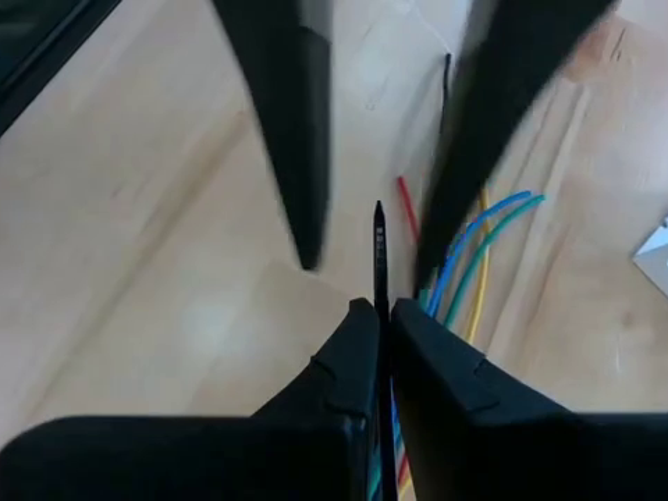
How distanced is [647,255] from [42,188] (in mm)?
247

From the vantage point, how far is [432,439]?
69 millimetres

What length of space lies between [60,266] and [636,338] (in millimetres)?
233

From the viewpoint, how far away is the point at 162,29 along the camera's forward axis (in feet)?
0.677

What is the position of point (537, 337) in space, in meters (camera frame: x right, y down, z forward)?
(0.084, 0.036, 0.181)

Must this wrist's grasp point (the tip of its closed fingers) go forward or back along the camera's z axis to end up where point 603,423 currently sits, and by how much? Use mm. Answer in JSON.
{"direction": "back", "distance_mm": 75}

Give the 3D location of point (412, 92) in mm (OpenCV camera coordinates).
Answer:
(37, -75, 210)

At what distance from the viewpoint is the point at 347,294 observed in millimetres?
179

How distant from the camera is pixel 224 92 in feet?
0.658

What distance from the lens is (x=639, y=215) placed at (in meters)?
0.204

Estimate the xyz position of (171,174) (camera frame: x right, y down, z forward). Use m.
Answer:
(-0.066, -0.031, 0.185)

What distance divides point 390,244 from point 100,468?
15.8 cm

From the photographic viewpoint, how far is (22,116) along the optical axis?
183mm

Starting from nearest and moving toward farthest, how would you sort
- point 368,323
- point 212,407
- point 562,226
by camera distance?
point 368,323
point 212,407
point 562,226

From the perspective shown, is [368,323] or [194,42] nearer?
[368,323]

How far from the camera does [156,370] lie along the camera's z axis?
0.162m

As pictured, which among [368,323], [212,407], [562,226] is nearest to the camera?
[368,323]

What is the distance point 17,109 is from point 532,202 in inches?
8.55

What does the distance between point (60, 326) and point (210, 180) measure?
0.251 ft

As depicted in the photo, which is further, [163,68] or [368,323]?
[163,68]

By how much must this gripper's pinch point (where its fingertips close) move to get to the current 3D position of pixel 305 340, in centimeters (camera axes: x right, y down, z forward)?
(-2.6, 1.6, 6.3)

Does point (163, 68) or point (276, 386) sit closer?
point (276, 386)

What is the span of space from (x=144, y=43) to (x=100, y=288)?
0.112 meters

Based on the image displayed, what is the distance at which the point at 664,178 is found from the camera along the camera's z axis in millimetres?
212

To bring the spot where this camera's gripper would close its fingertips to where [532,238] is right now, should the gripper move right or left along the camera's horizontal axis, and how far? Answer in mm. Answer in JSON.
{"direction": "right", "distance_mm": 73}

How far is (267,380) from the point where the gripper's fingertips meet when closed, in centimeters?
7.5

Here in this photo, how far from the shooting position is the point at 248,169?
0.624 ft
